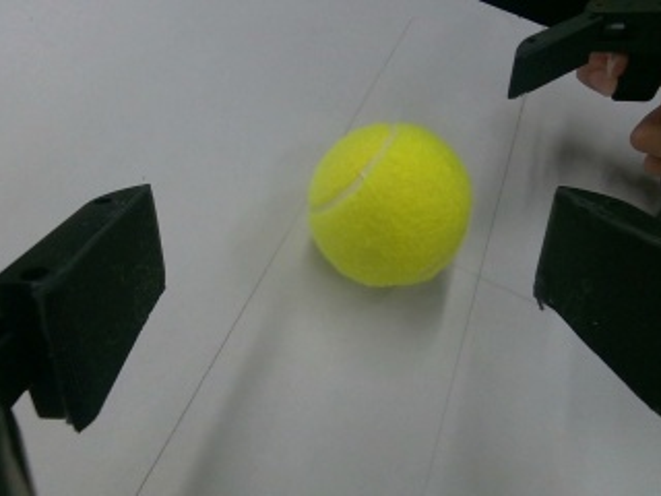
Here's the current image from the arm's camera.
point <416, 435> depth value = 18 cm
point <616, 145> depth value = 30 cm
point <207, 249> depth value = 20 cm
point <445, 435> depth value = 18 cm
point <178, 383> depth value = 17 cm
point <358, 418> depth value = 17 cm
